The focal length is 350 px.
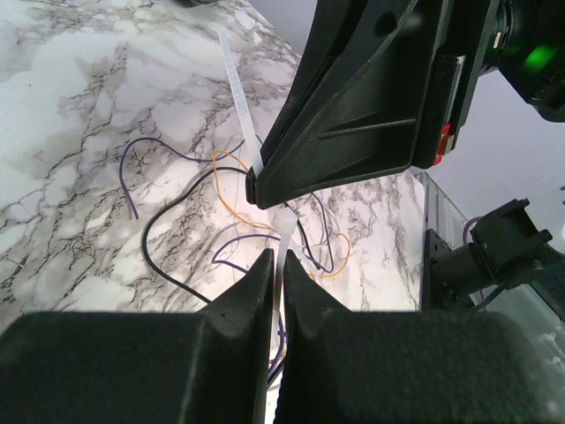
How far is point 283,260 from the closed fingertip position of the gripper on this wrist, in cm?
1.6

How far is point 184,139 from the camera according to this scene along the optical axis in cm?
31.5

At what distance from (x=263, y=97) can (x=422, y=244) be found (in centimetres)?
32.1

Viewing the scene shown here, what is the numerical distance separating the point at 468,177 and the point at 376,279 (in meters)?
0.46

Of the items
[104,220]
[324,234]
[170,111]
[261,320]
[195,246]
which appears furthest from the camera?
[324,234]

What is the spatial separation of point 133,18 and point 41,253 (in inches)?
11.44

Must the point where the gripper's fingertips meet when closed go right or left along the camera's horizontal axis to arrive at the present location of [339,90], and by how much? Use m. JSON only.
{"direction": "right", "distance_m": 0.028}

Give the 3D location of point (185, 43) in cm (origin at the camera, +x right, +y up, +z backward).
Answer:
(-11.4, 20.0, -40.4)

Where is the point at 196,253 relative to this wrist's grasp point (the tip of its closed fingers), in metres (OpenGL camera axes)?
(-0.058, -0.012, -0.108)

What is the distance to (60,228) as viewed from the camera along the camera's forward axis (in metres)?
0.20

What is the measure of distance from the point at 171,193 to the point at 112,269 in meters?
0.08

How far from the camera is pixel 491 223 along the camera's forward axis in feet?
1.37

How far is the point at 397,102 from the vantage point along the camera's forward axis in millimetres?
153

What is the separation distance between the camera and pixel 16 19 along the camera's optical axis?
0.27 metres

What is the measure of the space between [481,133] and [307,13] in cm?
40.7

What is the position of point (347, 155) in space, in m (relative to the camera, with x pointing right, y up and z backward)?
(0.029, 0.025, -0.154)

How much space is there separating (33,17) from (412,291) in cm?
47.4

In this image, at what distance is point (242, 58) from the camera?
47.5 cm

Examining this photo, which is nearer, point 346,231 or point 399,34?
point 399,34

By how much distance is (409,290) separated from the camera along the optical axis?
0.43 m

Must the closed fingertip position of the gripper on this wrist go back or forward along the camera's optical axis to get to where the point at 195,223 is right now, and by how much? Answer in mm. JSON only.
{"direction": "forward", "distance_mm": 123}

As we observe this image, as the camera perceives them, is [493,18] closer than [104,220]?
Yes

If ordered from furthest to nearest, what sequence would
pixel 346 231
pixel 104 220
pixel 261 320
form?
pixel 346 231, pixel 104 220, pixel 261 320

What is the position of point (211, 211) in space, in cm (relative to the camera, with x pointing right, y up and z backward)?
(-5.9, 0.1, -28.9)

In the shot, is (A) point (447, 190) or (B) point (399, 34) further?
(A) point (447, 190)

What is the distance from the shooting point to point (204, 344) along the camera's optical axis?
0.04m

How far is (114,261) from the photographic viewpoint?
0.21 metres
